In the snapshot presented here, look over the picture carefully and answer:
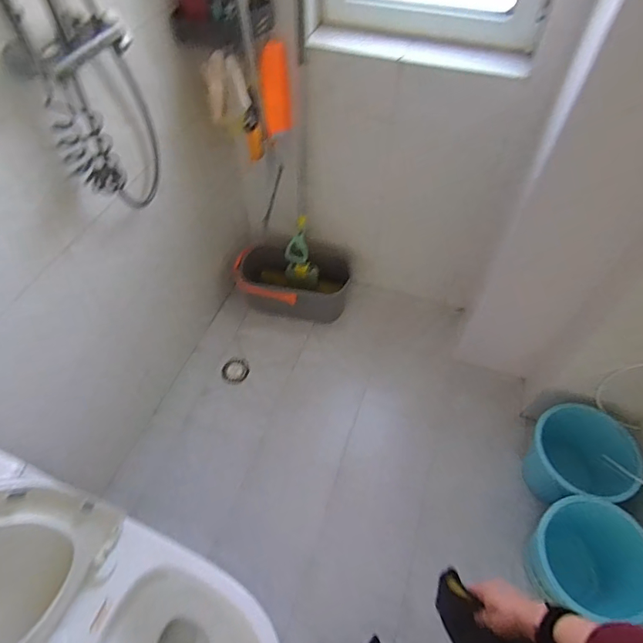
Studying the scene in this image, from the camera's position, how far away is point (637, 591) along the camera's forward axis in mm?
1036

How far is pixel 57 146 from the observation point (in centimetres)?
88.8

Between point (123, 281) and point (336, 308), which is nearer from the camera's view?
point (123, 281)

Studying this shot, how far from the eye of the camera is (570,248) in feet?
4.216

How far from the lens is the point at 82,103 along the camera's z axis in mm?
887

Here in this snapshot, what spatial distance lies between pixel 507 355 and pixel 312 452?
0.771 meters

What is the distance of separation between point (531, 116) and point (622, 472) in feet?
3.244

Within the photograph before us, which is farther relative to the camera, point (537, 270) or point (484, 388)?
point (484, 388)

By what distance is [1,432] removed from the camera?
1018mm

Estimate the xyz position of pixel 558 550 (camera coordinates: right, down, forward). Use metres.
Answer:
(0.602, 0.582, 1.103)

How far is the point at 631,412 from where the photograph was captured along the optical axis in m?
1.249

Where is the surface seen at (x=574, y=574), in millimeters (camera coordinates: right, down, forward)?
(624, 624, 1071)

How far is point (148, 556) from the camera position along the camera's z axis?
0.986 metres

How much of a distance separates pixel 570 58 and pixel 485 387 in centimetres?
102.5

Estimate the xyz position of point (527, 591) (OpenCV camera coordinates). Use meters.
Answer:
(0.595, 0.780, 1.254)

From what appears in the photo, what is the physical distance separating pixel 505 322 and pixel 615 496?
0.614 m

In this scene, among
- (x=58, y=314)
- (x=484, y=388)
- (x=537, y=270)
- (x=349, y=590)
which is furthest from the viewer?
(x=484, y=388)

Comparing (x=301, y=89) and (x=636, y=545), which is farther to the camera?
(x=301, y=89)

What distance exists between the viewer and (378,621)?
119.6 centimetres

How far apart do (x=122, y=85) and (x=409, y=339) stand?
4.008ft

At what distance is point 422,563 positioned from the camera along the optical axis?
1303 millimetres

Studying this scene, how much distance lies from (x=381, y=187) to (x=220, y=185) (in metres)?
0.586

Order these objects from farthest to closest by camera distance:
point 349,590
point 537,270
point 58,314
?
point 537,270 → point 349,590 → point 58,314
